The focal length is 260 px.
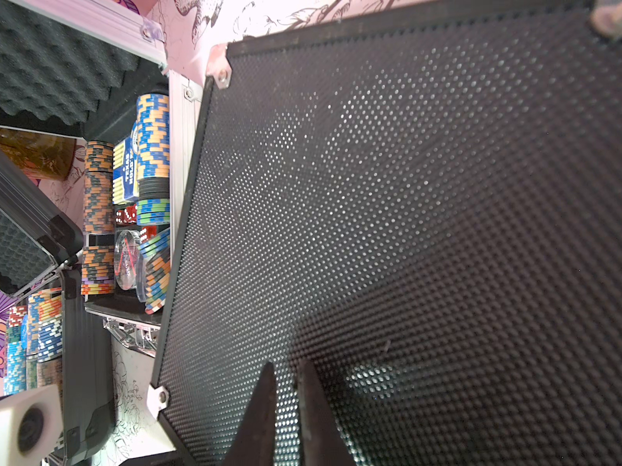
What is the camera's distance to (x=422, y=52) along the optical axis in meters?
0.080

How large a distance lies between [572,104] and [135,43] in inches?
10.08

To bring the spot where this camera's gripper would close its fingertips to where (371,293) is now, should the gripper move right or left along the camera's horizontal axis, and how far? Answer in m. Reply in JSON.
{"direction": "right", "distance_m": 0.027}

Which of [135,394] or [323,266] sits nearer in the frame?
[323,266]

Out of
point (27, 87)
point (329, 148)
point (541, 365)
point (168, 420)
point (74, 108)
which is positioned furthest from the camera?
point (74, 108)

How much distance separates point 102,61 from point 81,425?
1.205 ft

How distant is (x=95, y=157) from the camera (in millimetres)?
287

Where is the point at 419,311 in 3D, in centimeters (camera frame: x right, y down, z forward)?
(3.1, 2.1, 8.0)

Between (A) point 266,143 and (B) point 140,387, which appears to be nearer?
(A) point 266,143

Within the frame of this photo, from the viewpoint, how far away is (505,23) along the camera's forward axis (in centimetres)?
7.0

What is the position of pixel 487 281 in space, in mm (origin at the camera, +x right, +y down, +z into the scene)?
(45, 11, 72)

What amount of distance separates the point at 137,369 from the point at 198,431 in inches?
8.87

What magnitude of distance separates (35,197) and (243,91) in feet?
1.163

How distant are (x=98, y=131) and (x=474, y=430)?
0.391m

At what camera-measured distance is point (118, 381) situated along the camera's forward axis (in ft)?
1.042

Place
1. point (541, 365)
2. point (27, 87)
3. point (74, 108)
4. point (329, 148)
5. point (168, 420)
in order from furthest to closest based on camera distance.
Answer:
point (74, 108) > point (27, 87) > point (168, 420) > point (329, 148) > point (541, 365)

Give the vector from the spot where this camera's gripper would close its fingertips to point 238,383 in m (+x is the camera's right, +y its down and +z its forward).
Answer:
(-0.025, 0.014, 0.021)

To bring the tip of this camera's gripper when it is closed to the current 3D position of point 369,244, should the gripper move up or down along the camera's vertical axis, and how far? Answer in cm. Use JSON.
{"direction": "up", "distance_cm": 4.6}

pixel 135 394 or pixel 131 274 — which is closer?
pixel 131 274

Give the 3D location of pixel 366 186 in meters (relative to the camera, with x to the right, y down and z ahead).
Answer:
(0.018, -0.014, 0.088)

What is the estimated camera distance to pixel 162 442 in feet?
0.844

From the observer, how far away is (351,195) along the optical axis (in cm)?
9.1

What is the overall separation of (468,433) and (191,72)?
312 millimetres

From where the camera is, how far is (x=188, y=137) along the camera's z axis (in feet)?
0.711

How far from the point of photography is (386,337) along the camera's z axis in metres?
0.084

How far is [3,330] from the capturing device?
20.65 inches

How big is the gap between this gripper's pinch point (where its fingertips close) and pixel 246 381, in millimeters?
31
